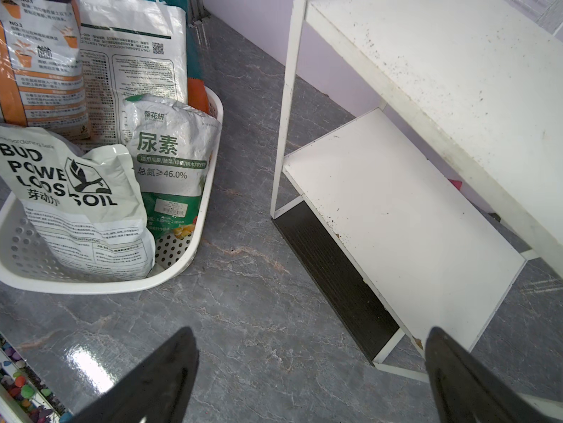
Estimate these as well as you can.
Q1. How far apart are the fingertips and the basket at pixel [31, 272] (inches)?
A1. 15.7 in

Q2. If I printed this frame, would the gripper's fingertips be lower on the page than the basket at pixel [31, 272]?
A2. yes

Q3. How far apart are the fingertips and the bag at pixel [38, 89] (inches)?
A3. 14.6 in

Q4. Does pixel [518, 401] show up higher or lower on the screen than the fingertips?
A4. lower

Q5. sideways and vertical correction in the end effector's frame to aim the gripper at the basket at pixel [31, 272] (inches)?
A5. 13.6 in left and 4.4 in down

